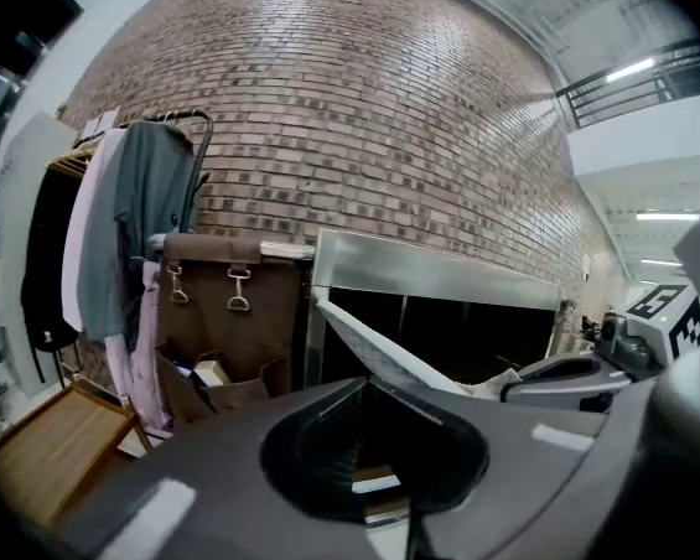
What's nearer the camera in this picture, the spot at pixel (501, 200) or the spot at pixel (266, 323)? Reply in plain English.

The spot at pixel (266, 323) sits closer.

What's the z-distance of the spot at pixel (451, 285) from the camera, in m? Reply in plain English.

Maybe 0.300 m.

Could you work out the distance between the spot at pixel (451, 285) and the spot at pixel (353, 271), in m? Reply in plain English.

The distance is about 0.177 m.

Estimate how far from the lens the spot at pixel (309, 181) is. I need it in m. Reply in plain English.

I'd estimate 0.733 m.

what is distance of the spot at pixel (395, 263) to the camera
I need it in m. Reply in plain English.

Roughly 0.279 m.

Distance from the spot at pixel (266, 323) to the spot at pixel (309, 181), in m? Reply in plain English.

I get 0.669 m.

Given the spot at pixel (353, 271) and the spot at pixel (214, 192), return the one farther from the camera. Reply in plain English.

Probably the spot at pixel (214, 192).

